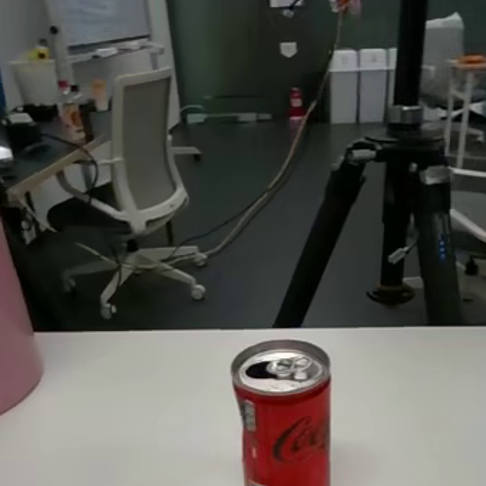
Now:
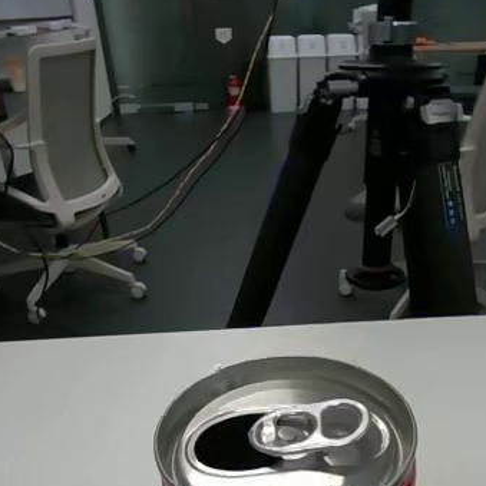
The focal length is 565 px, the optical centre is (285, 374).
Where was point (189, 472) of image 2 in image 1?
[242, 378]
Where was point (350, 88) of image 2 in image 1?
[370, 155]
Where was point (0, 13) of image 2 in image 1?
[87, 38]
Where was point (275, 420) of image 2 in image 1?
[277, 363]
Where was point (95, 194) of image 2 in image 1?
[164, 204]
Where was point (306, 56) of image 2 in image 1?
[367, 70]
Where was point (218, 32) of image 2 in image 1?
[283, 46]
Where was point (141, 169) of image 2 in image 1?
[205, 178]
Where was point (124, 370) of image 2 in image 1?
[202, 352]
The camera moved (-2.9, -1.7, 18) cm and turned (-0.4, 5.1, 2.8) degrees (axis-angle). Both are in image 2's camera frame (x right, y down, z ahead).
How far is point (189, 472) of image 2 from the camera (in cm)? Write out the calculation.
Same point in image 1: (242, 378)
Lens distortion: small
Without the rotation = (242, 378) rotated by (0.4, -5.1, -2.8) degrees = (191, 377)
Shift in y = 377 − 472 = -95 px
Pixels from centre = 377 − 374 = 3 px
Depth = (focal length × move down − pixels from centre × move ahead) / shift = (565 × (-1.7) − 3 × 18) / (-95) = (-960.5 − 54) / (-95) = -1014.5 / (-95) = 10.7 cm
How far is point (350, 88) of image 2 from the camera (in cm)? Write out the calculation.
Same point in image 1: (370, 155)
Lens distortion: small
Without the rotation = (370, 155) rotated by (0.4, -5.1, -2.8) degrees = (309, 150)
Shift in y = 150 − 88 = 62 px
Pixels from centre = 150 − 374 = -224 px
Depth = (focal length × move down − pixels from centre × move ahead) / shift = (565 × (-1.7) − (-224) × 18) / 62 = (-960.5 − (-4032)) / 62 = 3071.5 / 62 = 49.5 cm
